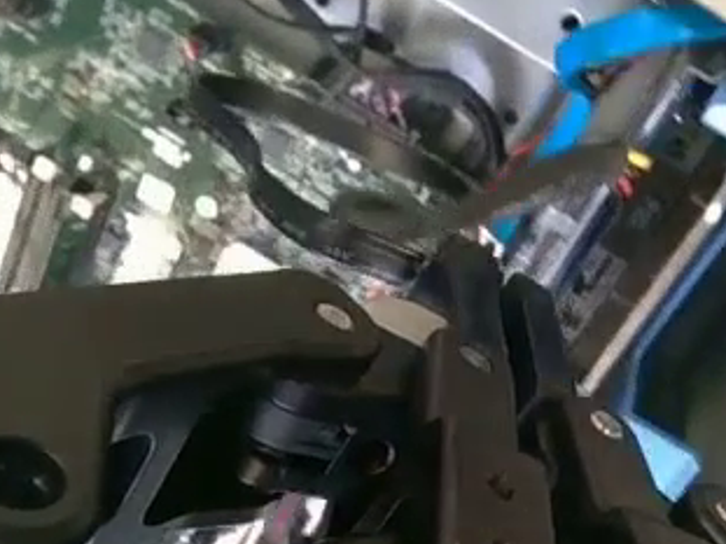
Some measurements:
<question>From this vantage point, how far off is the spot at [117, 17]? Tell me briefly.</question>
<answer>About 14.7 inches from the camera.</answer>
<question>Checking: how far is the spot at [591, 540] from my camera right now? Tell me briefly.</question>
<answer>The depth is 4.0 inches.</answer>
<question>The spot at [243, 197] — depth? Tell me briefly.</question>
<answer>14.8 inches or so.</answer>
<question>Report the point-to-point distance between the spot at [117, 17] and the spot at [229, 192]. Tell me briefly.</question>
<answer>Best guess: 3.1 inches.</answer>
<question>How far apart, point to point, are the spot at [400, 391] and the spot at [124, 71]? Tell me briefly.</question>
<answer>~11.7 inches</answer>
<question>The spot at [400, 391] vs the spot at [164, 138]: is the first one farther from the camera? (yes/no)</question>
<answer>No</answer>
